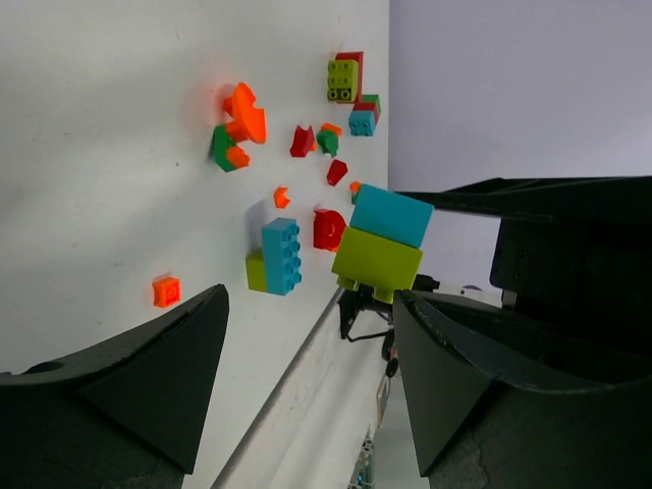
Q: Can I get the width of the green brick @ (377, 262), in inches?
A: I'd estimate 0.7 inches.
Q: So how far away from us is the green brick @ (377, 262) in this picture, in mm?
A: The green brick @ (377, 262) sits about 153 millimeters away.
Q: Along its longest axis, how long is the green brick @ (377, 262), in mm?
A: Approximately 31 millimeters.
